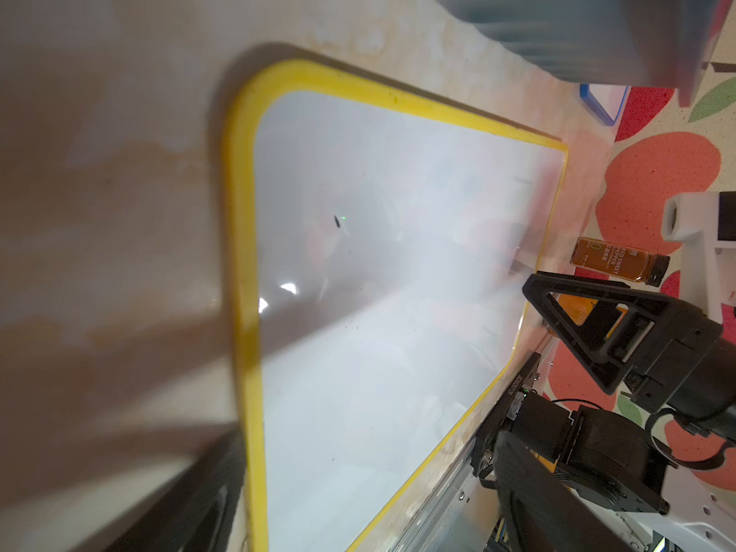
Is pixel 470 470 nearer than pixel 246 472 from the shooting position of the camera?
No

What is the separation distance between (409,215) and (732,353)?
238 millimetres

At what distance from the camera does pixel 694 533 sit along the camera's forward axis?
29.1 cm

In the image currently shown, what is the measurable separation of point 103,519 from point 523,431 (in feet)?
1.338

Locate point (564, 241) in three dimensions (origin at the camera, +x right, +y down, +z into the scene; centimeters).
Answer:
(24.9, -4.1, 38.8)

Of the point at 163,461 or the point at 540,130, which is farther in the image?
the point at 540,130

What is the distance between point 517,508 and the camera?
8.2 cm

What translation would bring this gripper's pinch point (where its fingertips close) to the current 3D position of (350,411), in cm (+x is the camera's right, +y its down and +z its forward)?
(-0.8, 0.5, 3.7)

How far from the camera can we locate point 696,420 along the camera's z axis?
0.199 meters

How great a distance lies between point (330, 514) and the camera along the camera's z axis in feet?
0.492

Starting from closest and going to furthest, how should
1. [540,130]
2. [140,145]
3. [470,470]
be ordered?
[140,145] → [540,130] → [470,470]

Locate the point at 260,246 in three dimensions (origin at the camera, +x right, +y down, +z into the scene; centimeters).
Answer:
(-2.7, -0.7, 7.7)

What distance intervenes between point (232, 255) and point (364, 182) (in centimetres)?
4.3

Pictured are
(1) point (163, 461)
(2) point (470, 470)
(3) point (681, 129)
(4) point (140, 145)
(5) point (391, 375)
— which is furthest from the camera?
(3) point (681, 129)

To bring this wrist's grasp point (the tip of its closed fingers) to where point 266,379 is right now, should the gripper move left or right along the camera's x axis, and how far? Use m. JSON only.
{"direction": "left", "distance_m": 0.031}

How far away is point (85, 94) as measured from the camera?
49 millimetres

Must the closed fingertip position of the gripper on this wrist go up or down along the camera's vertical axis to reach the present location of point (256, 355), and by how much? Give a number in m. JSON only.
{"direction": "up", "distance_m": 0.028}

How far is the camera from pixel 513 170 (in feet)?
0.598

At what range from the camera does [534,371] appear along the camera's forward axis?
1.449ft

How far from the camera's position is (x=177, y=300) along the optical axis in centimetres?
6.9

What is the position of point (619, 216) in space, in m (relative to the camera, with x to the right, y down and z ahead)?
(0.434, -0.095, 0.526)

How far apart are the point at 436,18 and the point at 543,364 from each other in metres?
0.536

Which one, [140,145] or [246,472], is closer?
[140,145]

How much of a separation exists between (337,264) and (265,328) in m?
0.028

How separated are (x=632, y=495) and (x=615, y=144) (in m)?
0.479

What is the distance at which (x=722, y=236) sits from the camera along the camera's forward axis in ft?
0.625

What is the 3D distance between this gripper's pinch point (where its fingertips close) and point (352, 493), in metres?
0.085
